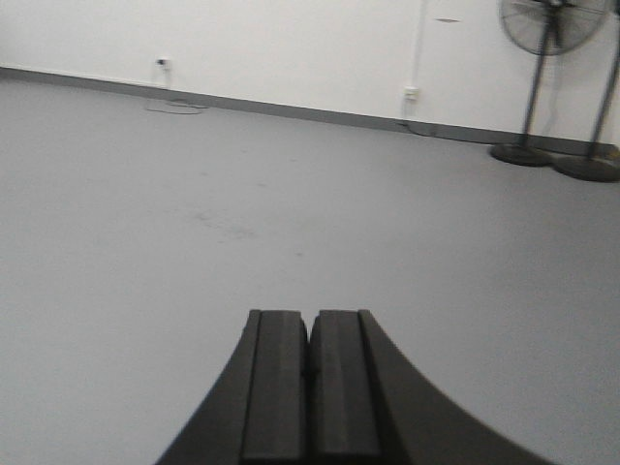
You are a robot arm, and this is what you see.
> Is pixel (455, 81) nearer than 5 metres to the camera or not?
yes
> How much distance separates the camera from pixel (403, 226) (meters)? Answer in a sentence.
In camera coordinates, pixel (403, 226) has a depth of 2.19 metres.
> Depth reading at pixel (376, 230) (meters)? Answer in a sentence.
The range from the camera to pixel (376, 230) is 2.15 metres.
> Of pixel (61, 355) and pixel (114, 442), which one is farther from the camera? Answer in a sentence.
Looking at pixel (114, 442) and pixel (61, 355), the one further back is pixel (61, 355).
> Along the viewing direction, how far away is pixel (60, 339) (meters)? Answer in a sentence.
Pixel (60, 339) sits 1.44 metres from the camera.
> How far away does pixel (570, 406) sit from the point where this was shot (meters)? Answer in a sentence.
Relative to the camera, pixel (570, 406) sits at a depth of 1.28 metres.
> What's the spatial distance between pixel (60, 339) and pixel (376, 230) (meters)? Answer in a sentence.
Taking depth into account, pixel (60, 339) and pixel (376, 230) are 1.30 metres apart.
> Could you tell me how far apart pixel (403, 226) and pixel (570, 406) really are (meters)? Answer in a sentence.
The distance of pixel (403, 226) from pixel (570, 406) is about 1.05 metres.
